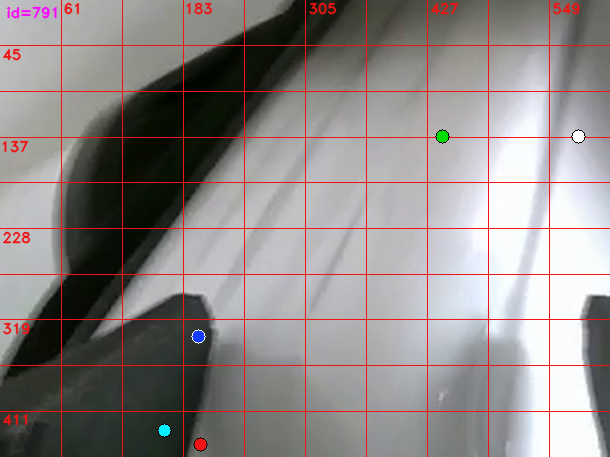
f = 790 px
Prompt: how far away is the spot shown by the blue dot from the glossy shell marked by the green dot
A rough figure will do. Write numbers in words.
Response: Seven centimetres

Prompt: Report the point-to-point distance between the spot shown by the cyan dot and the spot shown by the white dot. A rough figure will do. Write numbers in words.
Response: Thirteen centimetres

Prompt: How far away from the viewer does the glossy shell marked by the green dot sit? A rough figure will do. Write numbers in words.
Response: Eighteen centimetres

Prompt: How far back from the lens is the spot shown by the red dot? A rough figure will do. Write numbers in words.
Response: Fifteen centimetres

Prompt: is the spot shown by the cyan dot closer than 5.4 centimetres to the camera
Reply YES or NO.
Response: NO

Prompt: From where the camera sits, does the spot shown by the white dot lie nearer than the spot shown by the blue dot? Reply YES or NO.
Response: NO

